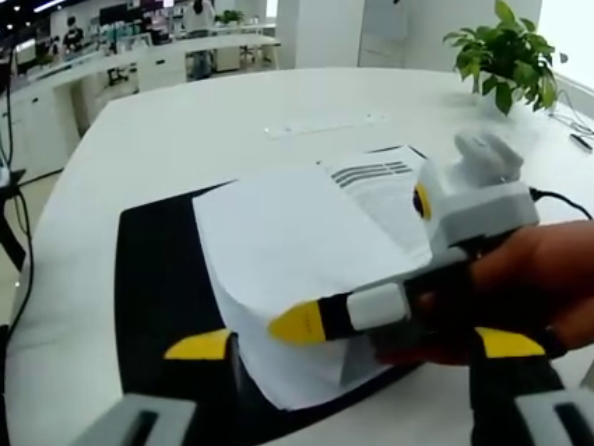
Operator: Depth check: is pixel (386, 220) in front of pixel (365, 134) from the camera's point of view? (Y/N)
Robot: Y
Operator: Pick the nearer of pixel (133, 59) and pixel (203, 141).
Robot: Pixel (203, 141) is closer to the camera.
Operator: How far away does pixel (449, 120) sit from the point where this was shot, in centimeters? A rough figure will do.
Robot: The camera is 63 centimeters from pixel (449, 120).
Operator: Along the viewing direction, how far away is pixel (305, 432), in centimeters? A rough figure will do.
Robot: About 17 centimeters from the camera.
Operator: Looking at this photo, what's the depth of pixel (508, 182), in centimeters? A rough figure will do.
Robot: About 14 centimeters from the camera.
